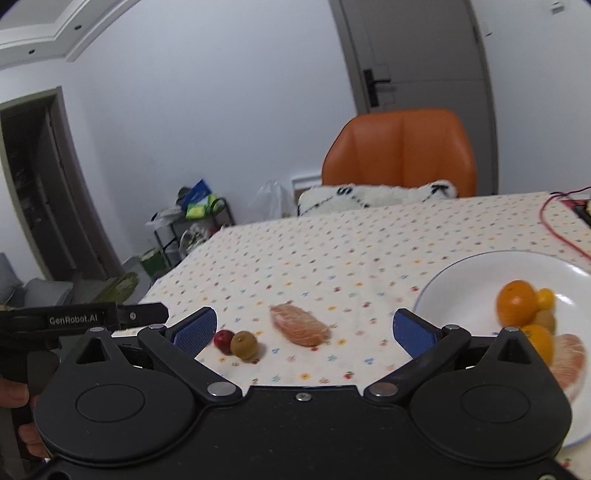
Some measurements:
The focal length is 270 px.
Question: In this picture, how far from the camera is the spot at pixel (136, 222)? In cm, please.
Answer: 223.2 centimeters.

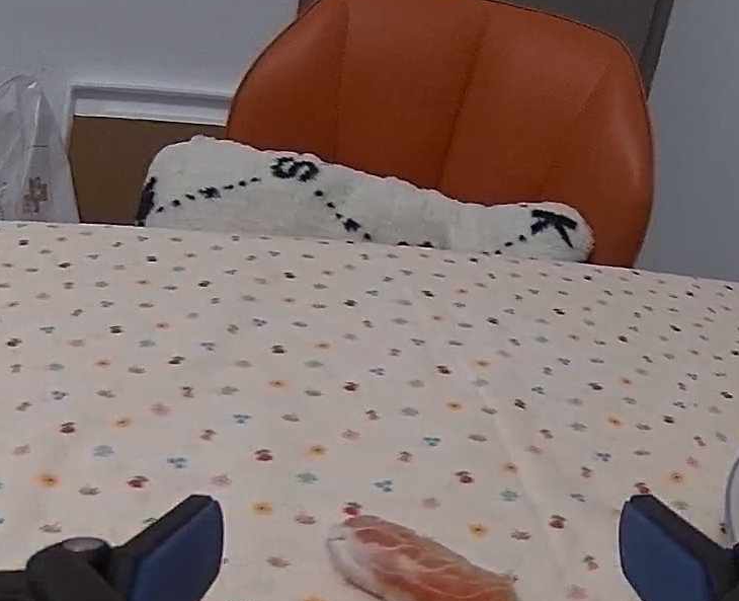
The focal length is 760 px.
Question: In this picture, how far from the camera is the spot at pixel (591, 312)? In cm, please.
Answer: 50.0 centimeters.

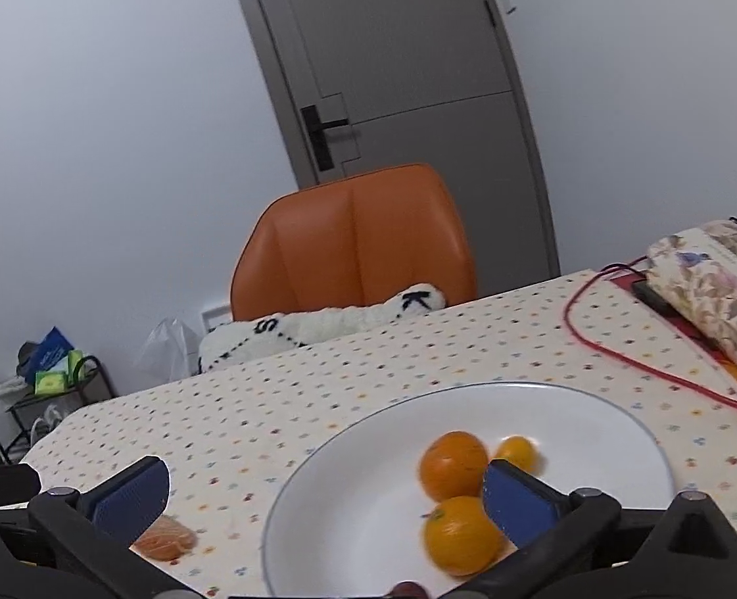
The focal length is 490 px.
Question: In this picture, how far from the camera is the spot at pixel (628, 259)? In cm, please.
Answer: 127.4 centimeters.

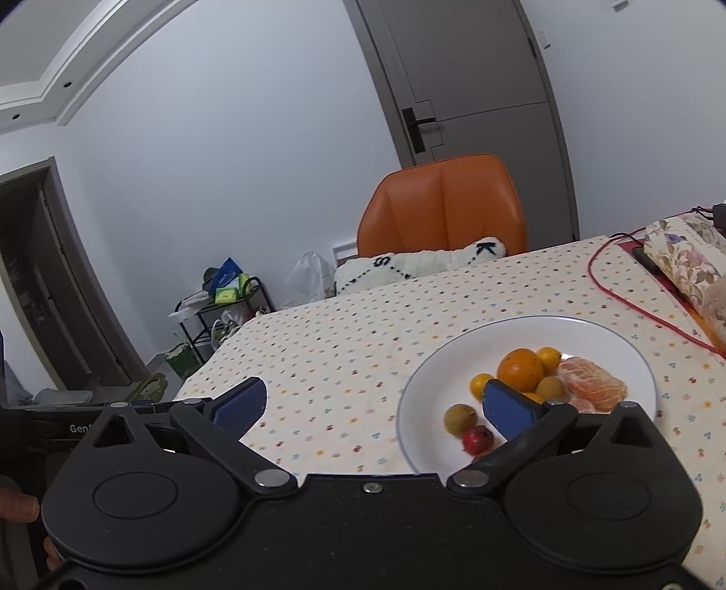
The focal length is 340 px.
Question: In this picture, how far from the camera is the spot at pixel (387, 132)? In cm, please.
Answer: 156.7 centimeters.

